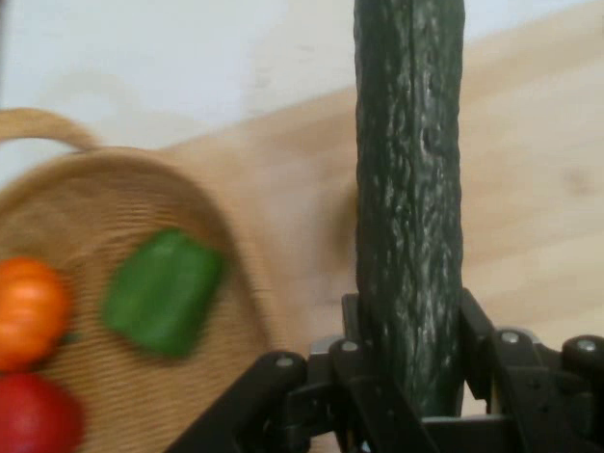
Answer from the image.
[INFO] point <91, 428> to the cucumber at <410, 190> dist (cm): 36
[INFO] the cucumber at <410, 190> depth from viewpoint (cm): 16
[INFO] depth of point <306, 114> (cm): 44
[INFO] camera range to point <228, 112> (cm): 46
[INFO] closest to lens, point <509, 176> or point <427, 51>: point <427, 51>
